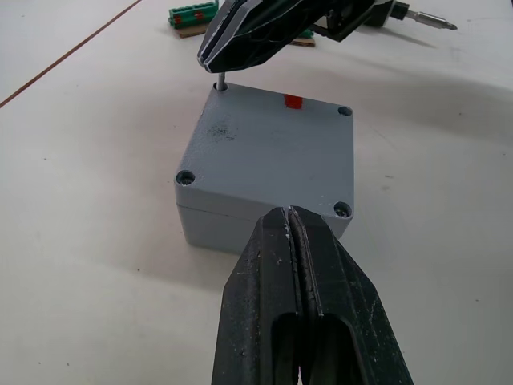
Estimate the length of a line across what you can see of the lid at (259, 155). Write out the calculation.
Real size ≈ 7.4 cm
Endpoints: (190, 142), (353, 174)
Size in the image = √((353 - 190)² + (174 - 142)²) = 166 px
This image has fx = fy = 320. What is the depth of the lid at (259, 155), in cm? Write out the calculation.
Distance from the camera = focal length · real size / size in the image = 320 · 7.4 / 166 = 14.3 cm
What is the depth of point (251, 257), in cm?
7.4
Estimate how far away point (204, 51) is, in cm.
14.9
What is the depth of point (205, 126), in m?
0.15
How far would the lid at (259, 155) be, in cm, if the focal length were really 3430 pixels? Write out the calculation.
Distance from the camera = focal length · real size / size in the image = 3430 · 7.4 / 166 = 152.9 cm
